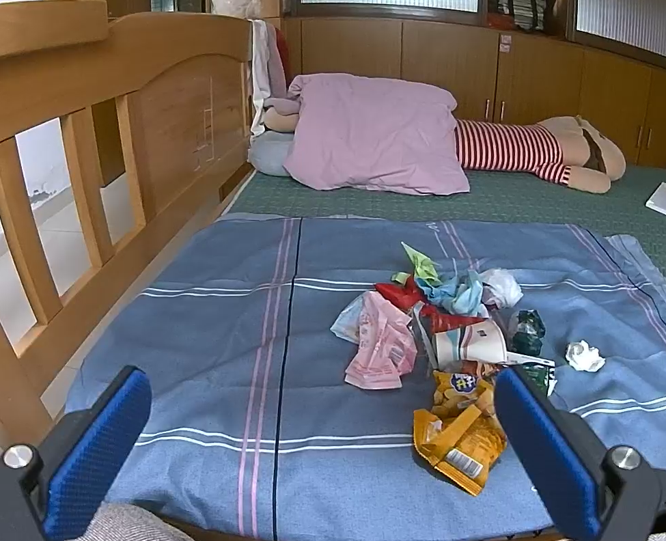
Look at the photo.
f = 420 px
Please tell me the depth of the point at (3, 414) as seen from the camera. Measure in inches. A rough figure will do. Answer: 13 in
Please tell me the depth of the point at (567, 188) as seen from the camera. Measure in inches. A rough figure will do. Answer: 45 in
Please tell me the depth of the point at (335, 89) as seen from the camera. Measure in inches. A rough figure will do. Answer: 46 in
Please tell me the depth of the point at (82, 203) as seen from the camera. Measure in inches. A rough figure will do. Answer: 20 in
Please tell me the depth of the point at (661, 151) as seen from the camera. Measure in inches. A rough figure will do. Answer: 57 in
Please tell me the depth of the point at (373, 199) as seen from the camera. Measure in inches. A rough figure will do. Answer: 41 in
